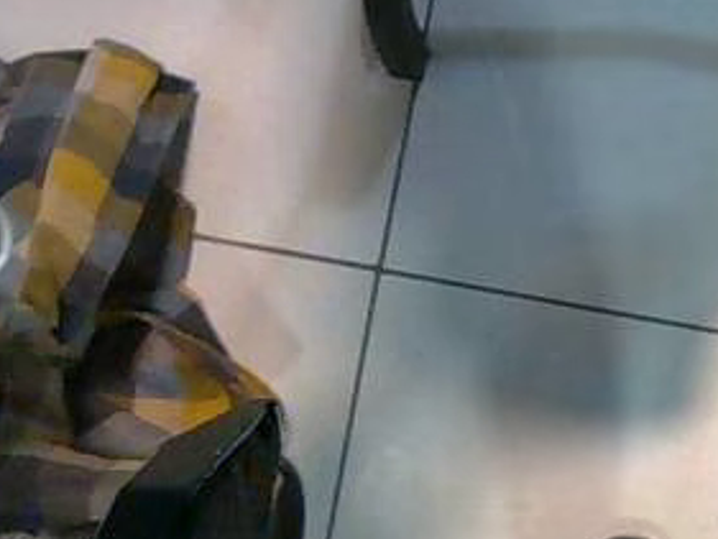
**Depth to the white floor tiles located at (530, 162), please.
[a] 2594 mm
[b] 1333 mm
[c] 685 mm**
[c] 685 mm

**Estimate how far from the lens the point at (272, 151) is.
[a] 1121 mm
[b] 473 mm
[c] 307 mm
[d] 728 mm**
[d] 728 mm

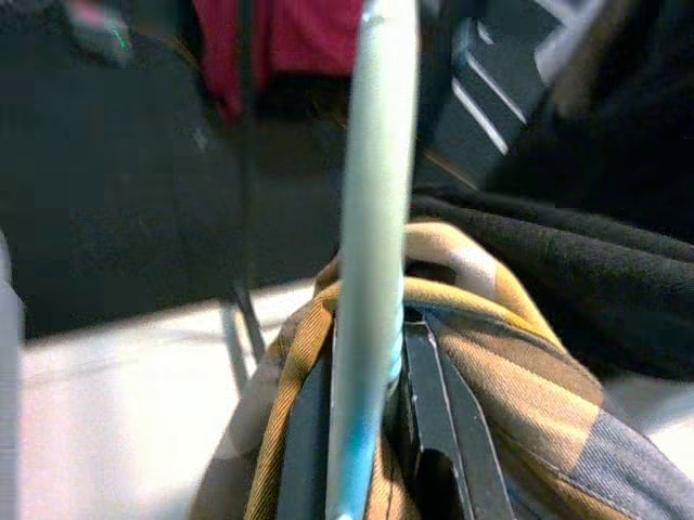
**Depth to the point at (502, 352), please.
[a] 45 mm
[b] 99 mm**
[b] 99 mm

**Estimate how far from the lens the point at (313, 400) is.
[a] 159 mm
[b] 77 mm**
[b] 77 mm

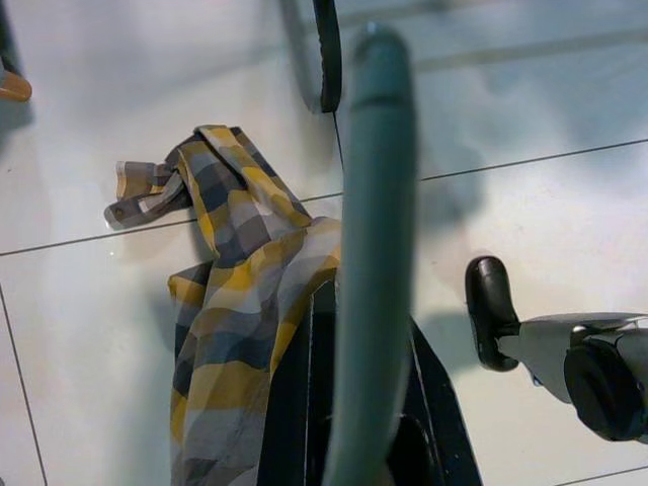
**Depth to the point at (242, 165), please.
[a] 296 mm
[b] 492 mm**
[b] 492 mm

**Estimate how far from the lens the point at (287, 359) is.
[a] 81 mm
[b] 124 mm
[c] 34 mm
[d] 52 mm**
[a] 81 mm

